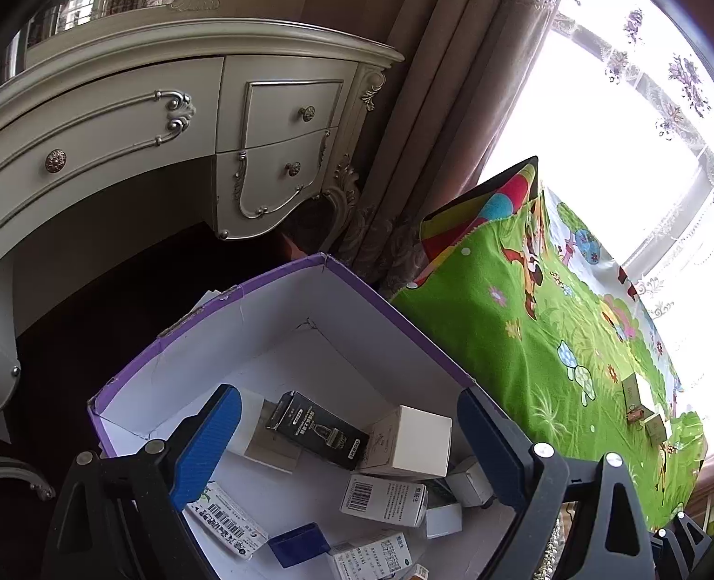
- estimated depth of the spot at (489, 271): 27.3 centimetres
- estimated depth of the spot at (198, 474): 6.1 centimetres
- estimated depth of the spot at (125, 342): 66.4 centimetres
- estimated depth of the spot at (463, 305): 25.2 centimetres
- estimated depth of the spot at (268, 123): 36.0 centimetres
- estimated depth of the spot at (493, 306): 25.1 centimetres
